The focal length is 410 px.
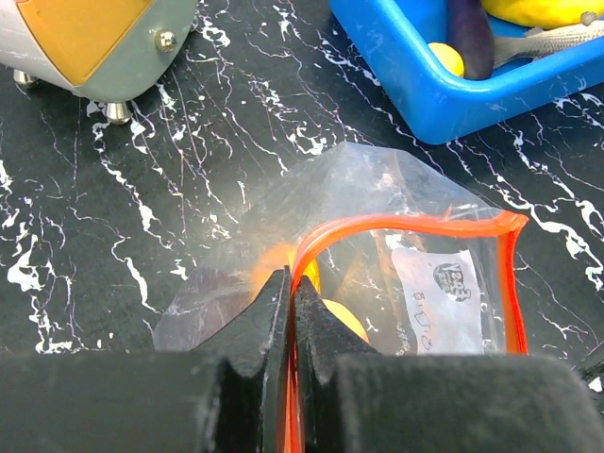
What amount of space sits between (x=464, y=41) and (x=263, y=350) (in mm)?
470

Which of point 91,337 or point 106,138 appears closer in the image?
point 91,337

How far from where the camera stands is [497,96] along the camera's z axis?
0.33m

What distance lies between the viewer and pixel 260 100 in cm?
46.6

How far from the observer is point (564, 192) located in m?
0.43

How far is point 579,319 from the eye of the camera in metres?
0.38

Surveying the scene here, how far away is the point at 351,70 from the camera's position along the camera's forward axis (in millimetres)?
487

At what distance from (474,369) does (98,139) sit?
483 millimetres

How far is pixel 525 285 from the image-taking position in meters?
0.39

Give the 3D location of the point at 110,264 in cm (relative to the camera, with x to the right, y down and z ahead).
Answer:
(-18.3, 3.7, 38.6)

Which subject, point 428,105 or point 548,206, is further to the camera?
point 548,206

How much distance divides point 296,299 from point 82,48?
32.9 centimetres

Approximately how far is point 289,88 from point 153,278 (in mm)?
261

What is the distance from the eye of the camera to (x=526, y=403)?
0.03 m

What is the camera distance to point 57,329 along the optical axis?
0.36m

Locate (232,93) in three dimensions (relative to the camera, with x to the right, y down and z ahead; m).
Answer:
(-0.080, -0.152, 0.468)

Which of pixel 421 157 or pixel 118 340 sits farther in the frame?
pixel 421 157

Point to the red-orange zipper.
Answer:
(415, 226)
